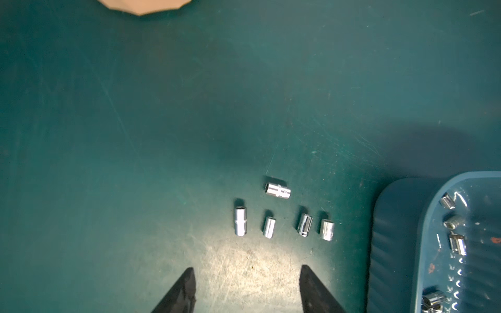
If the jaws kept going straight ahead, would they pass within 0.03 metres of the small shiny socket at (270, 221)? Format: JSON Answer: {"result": false}
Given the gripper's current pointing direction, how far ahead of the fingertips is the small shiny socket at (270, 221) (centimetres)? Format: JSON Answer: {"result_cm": 7.5}
